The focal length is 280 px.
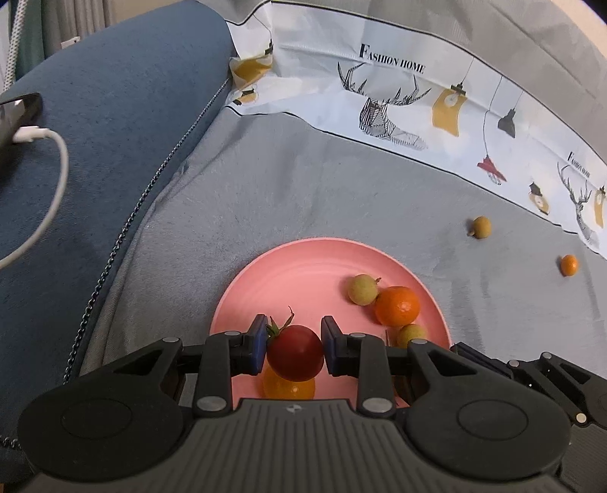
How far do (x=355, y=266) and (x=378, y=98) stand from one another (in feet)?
1.134

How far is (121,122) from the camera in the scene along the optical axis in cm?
16.8

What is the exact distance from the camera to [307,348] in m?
0.129

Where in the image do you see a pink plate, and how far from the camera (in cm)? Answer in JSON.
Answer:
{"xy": [304, 273], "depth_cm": 23.9}

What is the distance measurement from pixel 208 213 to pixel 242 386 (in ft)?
0.518

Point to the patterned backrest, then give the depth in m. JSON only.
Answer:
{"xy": [417, 99], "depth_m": 0.430}

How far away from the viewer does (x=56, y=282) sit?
124mm

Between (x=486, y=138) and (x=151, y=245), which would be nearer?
(x=151, y=245)

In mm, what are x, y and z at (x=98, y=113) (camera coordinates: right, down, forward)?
(-141, -99, 145)

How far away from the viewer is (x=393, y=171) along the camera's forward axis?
355 millimetres

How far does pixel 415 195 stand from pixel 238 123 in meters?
0.255

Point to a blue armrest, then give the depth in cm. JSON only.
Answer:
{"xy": [95, 152], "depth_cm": 14.6}

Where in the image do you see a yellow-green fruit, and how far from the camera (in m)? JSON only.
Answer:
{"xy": [482, 228], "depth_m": 0.312}

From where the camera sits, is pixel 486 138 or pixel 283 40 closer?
pixel 283 40

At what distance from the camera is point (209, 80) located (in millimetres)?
304

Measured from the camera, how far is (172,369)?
0.077m

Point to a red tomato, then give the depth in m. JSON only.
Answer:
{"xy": [296, 357], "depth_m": 0.128}

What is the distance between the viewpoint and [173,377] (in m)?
0.076

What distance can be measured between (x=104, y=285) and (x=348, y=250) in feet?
0.678

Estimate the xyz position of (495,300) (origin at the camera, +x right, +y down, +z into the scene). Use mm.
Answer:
(234, 55, 268)

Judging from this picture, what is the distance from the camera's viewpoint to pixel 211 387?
67 millimetres

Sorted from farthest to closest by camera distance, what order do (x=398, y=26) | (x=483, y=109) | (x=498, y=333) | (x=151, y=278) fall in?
(x=483, y=109)
(x=398, y=26)
(x=498, y=333)
(x=151, y=278)

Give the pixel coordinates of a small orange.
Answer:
[569, 265]
